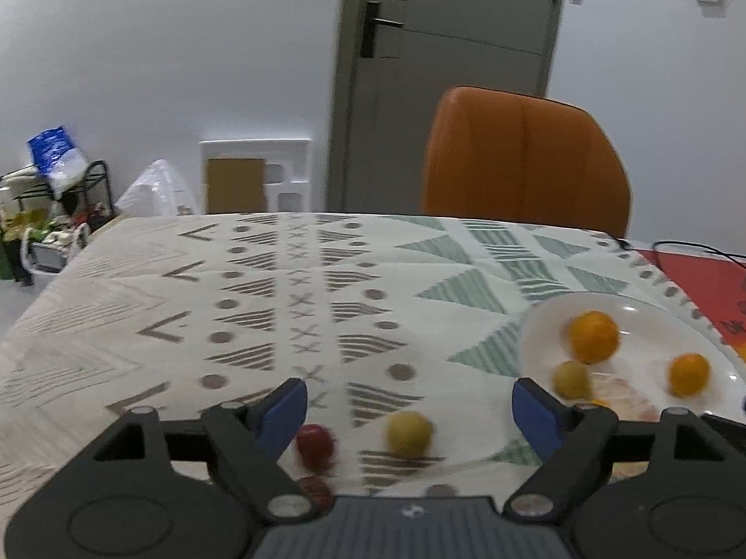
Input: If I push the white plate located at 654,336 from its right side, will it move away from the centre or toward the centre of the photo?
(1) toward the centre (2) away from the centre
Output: (1)
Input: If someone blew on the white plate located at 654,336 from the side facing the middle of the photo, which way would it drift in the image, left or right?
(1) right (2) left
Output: (1)
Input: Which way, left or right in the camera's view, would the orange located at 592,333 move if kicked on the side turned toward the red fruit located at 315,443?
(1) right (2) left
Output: (1)
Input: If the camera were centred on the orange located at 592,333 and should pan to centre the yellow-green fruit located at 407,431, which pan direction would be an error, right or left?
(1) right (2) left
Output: (1)
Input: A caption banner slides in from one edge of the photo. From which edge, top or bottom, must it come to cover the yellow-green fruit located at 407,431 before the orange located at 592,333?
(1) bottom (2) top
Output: (1)
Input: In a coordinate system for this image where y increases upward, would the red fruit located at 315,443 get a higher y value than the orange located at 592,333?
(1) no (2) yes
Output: (1)
